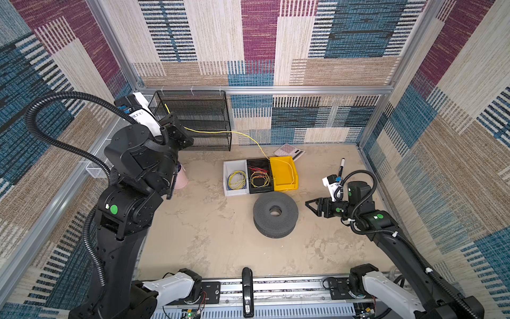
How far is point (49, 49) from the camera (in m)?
0.555
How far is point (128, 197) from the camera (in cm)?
32.5
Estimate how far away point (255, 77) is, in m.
0.950
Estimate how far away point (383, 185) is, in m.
1.074
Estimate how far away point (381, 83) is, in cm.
98.9
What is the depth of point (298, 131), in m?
1.213
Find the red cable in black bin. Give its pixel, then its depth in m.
(257, 169), 1.016 m
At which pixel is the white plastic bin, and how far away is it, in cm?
(229, 166), 107.1 cm
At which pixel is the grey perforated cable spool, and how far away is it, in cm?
(276, 214), 93.4 cm
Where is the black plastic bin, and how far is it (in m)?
(259, 171), 1.011 m
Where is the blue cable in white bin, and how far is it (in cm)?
(243, 173), 103.1 cm
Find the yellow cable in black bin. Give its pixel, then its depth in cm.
(258, 174), 106.2 cm
